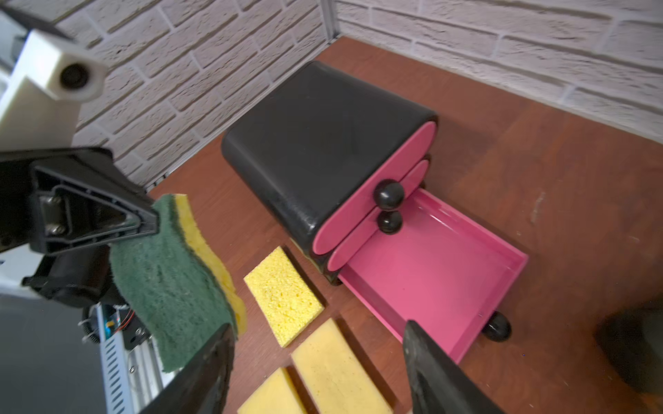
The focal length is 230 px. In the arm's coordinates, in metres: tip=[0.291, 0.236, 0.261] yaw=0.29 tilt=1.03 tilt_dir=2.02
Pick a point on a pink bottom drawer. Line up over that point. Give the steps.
Pink bottom drawer: at (430, 265)
Going straight down, the gripper lands at: (367, 349)
Error right in the picture ≈ 0.097 m
Error up in the picture ≈ 0.098 m
Picture right, in the arm's axes = (cos(yaw), sin(yaw)) = (cos(0.29), sin(0.29)) = (0.958, 0.286)
Picture up, in the arm's axes = (-sin(yaw), cos(yaw)) = (-0.286, 0.958)
Move = error right × picture right + error up × picture up = 0.097 × (0.958, 0.286) + 0.098 × (-0.286, 0.958) = (0.065, 0.122) m
Goal = tip + move = (0.291, 0.236) + (0.065, 0.122) = (0.356, 0.358) m
Length of the move = √(0.065² + 0.122²) = 0.138 m
Lined up before moving (within 0.02 m)? 0.138 ≥ 0.02, so no
